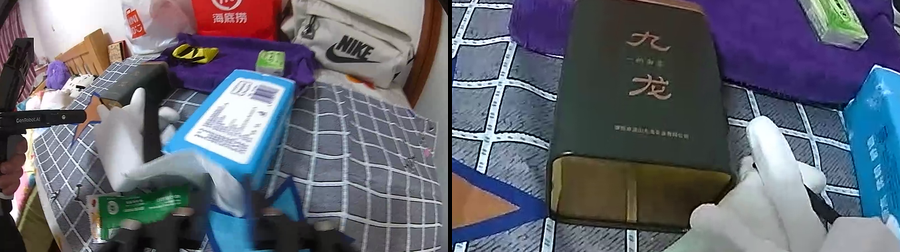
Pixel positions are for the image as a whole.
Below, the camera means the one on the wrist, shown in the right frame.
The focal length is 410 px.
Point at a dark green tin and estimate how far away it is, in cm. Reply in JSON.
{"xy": [641, 107], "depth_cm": 17.1}
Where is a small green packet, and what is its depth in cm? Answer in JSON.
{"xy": [830, 13], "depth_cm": 33.0}
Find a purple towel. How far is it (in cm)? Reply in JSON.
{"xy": [758, 27], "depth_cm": 32.2}
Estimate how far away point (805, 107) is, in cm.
28.6
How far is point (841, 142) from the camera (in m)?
0.276
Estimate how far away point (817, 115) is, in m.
0.285
